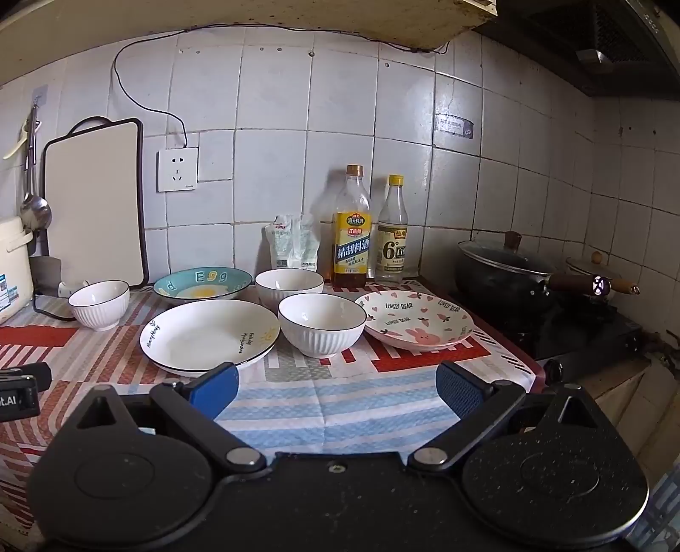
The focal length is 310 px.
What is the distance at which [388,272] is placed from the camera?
2.297ft

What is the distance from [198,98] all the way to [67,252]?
1.436ft

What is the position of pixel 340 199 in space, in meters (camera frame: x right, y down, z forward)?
(0.010, -0.201, 0.662)

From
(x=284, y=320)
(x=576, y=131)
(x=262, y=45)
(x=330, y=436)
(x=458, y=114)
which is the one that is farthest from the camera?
(x=576, y=131)

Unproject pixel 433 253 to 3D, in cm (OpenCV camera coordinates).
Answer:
(25.0, -10.4, 78.6)

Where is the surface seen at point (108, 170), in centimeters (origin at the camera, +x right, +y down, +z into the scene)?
(-46.8, -25.5, 50.0)

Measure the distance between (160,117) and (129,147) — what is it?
0.290ft

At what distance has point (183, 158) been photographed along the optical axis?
0.560 m

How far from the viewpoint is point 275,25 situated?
0.489 metres

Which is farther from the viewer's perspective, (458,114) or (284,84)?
(458,114)

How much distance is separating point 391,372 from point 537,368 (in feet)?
0.785

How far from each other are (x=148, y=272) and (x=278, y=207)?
0.314 metres

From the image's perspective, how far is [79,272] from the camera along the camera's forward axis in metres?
0.536

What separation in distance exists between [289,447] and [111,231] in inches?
22.10

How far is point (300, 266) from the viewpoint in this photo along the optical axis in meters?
0.657

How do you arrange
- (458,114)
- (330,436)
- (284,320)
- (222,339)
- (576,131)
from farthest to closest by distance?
(576,131)
(458,114)
(222,339)
(284,320)
(330,436)

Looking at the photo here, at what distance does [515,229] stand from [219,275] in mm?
814

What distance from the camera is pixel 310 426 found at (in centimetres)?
31.1

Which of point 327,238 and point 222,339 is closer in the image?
point 222,339

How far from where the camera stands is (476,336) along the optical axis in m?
0.505

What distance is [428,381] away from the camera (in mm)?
385

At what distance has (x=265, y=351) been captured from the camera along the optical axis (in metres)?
0.377

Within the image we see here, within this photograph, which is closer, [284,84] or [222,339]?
[222,339]
